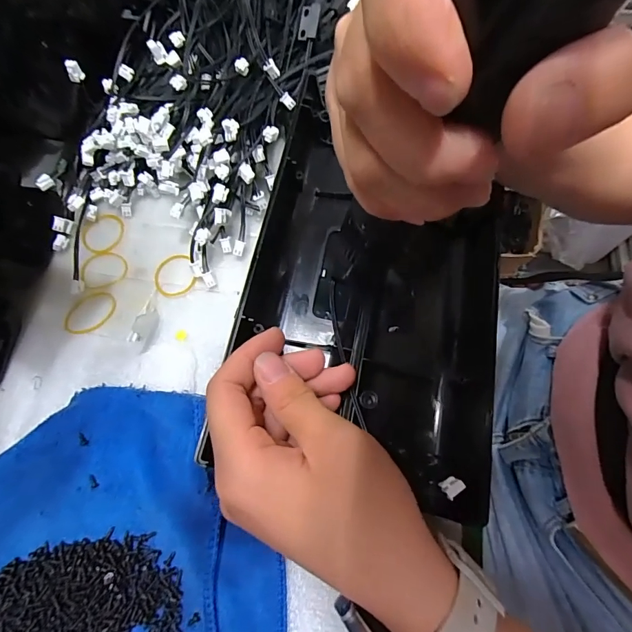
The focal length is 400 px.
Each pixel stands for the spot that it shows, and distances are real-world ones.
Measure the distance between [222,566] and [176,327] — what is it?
0.137 metres

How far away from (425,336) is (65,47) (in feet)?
0.962

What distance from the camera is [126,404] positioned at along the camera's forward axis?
230 mm

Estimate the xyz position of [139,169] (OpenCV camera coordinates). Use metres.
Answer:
(-0.123, -0.102, 0.281)

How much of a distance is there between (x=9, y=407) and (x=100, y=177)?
16.0 cm

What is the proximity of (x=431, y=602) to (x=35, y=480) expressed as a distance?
200 mm

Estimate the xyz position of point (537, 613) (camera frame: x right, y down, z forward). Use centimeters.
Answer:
(20.0, 26.8, 36.4)

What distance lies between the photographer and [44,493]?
0.212 metres

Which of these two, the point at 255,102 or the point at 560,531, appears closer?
the point at 255,102

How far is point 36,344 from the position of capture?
0.840 feet

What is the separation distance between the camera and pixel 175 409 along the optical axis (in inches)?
9.04

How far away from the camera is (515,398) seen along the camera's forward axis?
0.388 m

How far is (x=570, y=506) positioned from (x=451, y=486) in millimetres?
199

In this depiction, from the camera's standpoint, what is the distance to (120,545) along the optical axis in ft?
0.679

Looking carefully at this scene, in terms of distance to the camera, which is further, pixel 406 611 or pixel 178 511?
pixel 178 511

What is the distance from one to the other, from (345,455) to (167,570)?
12.6cm

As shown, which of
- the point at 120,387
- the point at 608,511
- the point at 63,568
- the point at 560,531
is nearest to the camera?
the point at 63,568

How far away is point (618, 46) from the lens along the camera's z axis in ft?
0.271

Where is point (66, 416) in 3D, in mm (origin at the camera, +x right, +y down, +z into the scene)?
(-137, 55, 222)

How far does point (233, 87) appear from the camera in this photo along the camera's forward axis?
272mm

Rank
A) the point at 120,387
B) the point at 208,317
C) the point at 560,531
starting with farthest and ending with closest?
the point at 560,531, the point at 208,317, the point at 120,387

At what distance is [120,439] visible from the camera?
225 mm

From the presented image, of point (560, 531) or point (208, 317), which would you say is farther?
point (560, 531)
